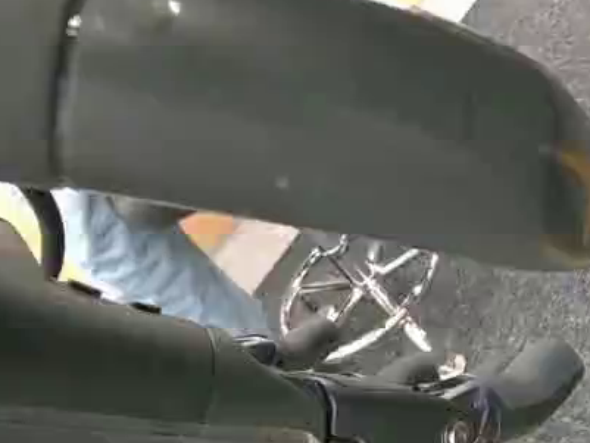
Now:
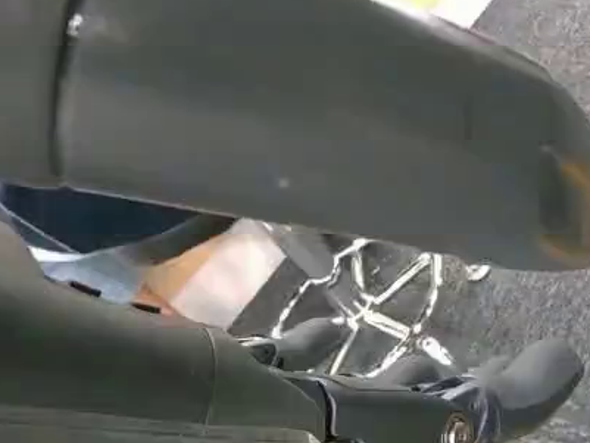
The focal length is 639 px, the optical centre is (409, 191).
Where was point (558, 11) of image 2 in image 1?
[537, 8]
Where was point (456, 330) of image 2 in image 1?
[434, 322]
